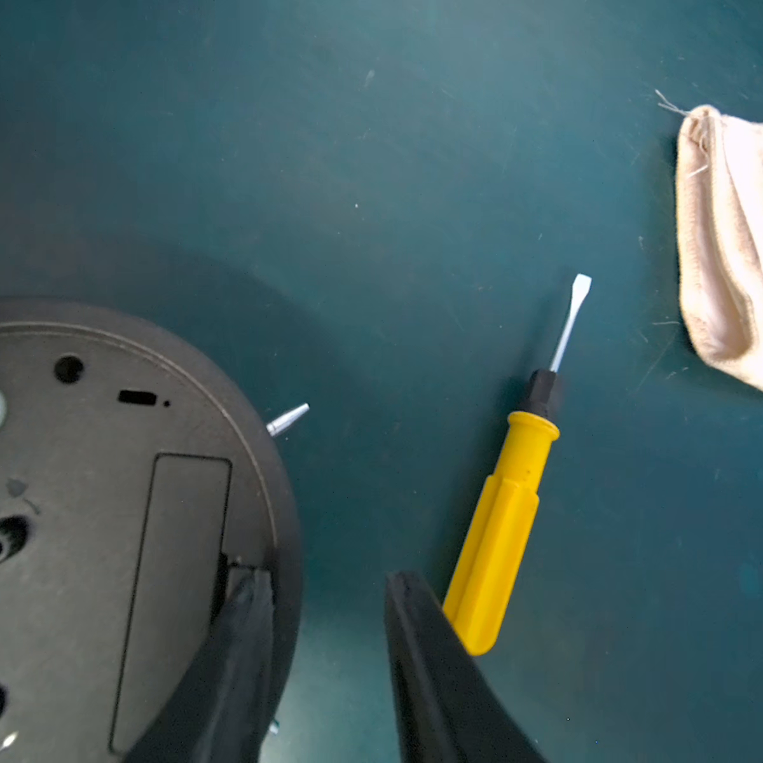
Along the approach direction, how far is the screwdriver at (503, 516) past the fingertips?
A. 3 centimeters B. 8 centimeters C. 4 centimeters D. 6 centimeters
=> D
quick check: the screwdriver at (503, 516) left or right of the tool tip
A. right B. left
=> A
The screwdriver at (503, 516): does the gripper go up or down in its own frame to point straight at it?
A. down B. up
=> A
